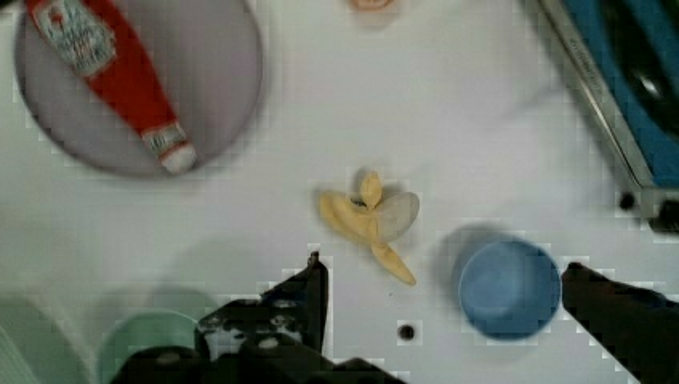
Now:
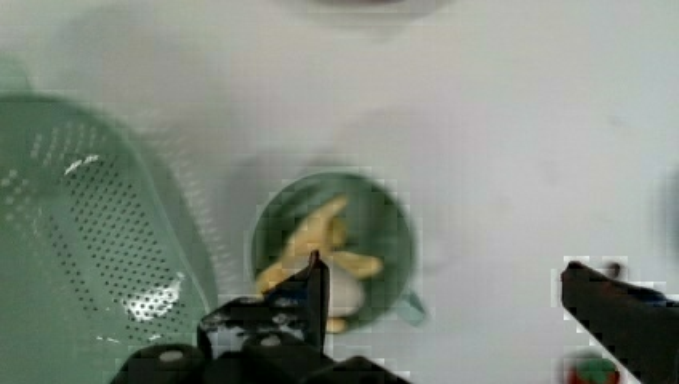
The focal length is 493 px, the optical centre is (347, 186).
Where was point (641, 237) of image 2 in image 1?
out of view
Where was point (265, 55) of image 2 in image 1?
out of view
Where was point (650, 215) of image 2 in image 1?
out of view
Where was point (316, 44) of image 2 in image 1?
out of view
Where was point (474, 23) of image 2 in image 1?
out of view
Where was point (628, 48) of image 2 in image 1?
out of view
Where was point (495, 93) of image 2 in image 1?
out of view
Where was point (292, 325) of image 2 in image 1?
on the gripper
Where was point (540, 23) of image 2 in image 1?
out of view
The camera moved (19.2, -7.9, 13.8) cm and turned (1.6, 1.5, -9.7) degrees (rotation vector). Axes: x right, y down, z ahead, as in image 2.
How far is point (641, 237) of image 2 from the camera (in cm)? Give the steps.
In image 1: out of view, so can't triangulate
Estimated depth ≈ 39.3 cm
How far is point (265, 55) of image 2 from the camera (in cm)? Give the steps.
In image 1: out of view, so can't triangulate
Estimated depth ≈ 39.8 cm
